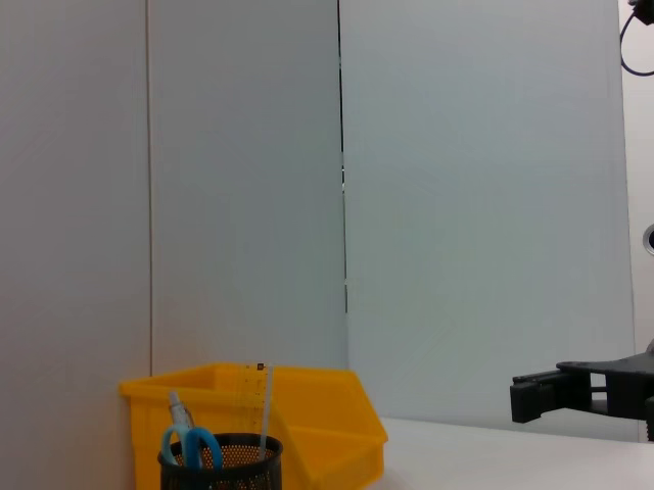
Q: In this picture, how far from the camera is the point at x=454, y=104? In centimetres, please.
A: 91.2
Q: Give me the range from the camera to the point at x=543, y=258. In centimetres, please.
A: 84.8
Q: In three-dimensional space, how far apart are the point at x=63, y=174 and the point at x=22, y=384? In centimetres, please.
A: 18.2
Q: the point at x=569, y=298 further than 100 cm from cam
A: Nope
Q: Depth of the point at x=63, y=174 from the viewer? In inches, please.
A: 21.7
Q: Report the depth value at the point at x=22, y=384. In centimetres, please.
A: 51.1
